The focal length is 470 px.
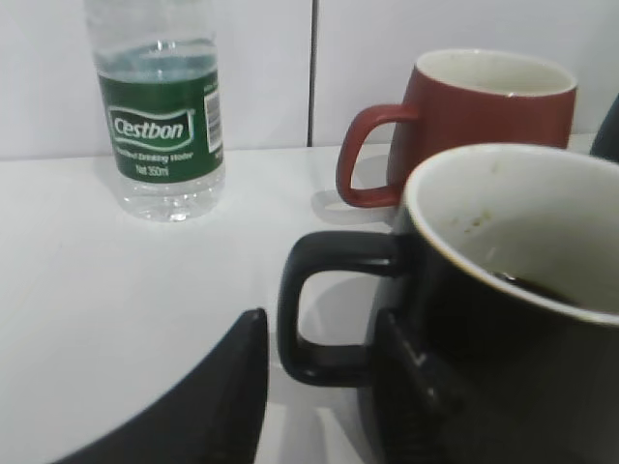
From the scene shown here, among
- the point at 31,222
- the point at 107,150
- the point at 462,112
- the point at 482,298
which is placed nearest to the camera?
the point at 482,298

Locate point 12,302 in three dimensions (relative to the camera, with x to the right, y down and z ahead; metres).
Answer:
(-0.130, 0.038, 0.210)

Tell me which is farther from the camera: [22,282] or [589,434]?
[22,282]

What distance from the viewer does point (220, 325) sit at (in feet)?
0.663

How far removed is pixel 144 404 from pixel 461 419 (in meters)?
0.132

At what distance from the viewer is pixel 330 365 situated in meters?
0.150

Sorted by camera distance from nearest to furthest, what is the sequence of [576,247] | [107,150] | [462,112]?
[576,247]
[462,112]
[107,150]

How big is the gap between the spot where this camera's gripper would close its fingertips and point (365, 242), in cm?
2.9

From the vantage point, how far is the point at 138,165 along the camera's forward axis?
0.245 meters

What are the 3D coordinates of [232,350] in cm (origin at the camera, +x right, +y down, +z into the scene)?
(-1.5, 2.7, 9.4)

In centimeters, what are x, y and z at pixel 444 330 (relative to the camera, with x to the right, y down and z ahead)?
(3.1, 2.7, 11.1)

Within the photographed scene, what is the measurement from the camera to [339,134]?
0.366m

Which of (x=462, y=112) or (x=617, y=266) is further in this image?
(x=462, y=112)

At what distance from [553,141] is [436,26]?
0.149 meters

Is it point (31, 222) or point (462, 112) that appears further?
point (31, 222)

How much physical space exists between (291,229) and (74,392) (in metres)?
0.131

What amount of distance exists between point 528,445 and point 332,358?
3.60 inches

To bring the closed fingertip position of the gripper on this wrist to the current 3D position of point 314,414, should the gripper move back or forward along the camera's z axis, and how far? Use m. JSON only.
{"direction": "forward", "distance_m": 0.047}

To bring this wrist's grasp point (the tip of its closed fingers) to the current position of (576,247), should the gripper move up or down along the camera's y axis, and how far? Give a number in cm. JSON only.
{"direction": "up", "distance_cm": 2.1}

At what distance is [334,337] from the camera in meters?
0.199

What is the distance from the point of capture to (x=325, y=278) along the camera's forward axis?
0.230 meters

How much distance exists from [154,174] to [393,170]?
0.422ft

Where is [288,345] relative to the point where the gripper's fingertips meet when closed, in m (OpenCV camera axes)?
(-0.009, 0.008, 0.024)

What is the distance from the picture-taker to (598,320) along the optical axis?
0.293 feet

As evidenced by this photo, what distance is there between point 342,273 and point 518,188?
10.0cm

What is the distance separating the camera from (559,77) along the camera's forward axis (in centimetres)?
24.3

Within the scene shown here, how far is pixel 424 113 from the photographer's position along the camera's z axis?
234mm
